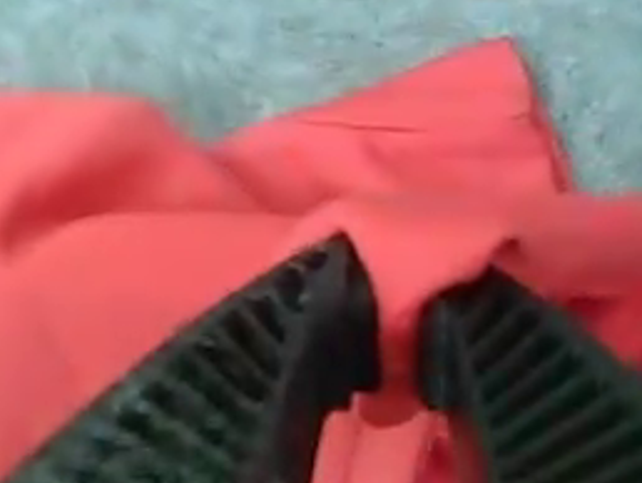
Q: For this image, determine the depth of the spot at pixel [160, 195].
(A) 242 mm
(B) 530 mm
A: A
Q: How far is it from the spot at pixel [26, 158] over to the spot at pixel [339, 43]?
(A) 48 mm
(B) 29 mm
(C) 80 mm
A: C
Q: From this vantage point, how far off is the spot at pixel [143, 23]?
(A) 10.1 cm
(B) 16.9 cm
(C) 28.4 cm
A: C
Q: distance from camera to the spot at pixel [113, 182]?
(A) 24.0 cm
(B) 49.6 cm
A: A
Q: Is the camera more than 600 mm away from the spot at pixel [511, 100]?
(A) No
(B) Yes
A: A
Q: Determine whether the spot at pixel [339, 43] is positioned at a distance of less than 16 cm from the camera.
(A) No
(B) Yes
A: A
